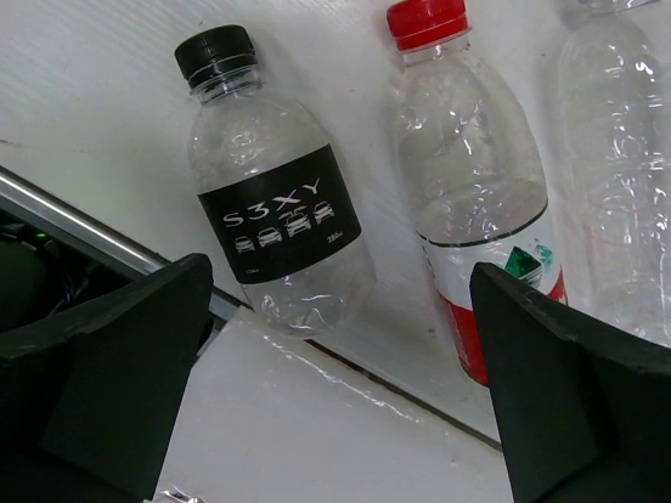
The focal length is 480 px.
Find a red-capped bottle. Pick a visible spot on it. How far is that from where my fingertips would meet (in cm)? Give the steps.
Where the fingertips would meet: at (337, 269), depth: about 14.9 cm
Red-capped bottle: at (469, 163), depth: about 20.5 cm
Ahead = object depth - fingertip depth = 20.5 - 14.9 = 5.6 cm
Right of the fingertips: about 5.4 cm
Down from the fingertips: about -3.9 cm
Straight-line distance = sqrt(ahead^2 + right^2 + down^2) = sqrt(5.6^2 + 5.4^2 + (-3.9)^2) = 8.7 cm
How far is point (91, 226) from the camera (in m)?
0.240
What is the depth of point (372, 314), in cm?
27.9
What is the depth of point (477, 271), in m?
0.144
